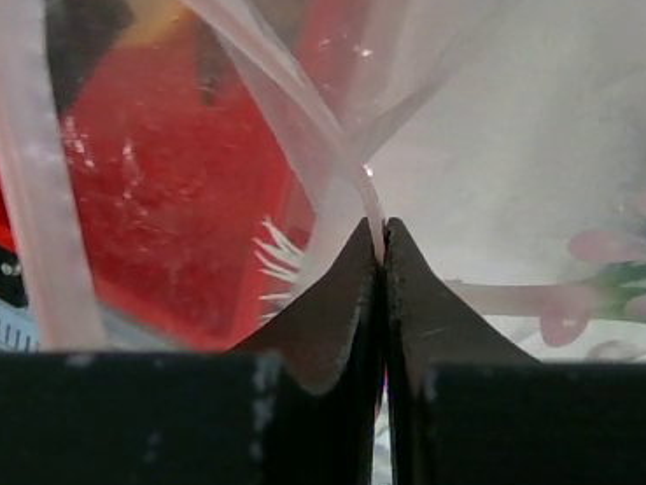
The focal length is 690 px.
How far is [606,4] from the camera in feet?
1.090

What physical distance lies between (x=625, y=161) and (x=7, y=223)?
37.5 centimetres

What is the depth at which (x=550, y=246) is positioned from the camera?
390 millimetres

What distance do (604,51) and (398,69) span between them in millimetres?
113

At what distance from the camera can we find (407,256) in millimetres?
135

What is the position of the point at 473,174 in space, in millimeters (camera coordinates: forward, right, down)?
(387, 87, -42)

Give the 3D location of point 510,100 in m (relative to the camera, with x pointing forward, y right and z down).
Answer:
(0.366, 0.104, -0.081)

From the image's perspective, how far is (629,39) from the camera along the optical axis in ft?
1.094

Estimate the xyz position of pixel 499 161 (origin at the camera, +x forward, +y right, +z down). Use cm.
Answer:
(38.0, 10.1, -4.8)

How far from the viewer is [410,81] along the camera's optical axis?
1.221 feet

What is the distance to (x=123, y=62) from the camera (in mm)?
341

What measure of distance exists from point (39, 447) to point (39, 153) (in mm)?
268

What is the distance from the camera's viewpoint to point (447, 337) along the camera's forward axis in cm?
9.2

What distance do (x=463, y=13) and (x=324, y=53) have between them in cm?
8.0

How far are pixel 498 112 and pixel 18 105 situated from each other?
242 millimetres

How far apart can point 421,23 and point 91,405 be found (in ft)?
1.163

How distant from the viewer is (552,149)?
367 mm

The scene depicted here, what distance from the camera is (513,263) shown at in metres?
0.399
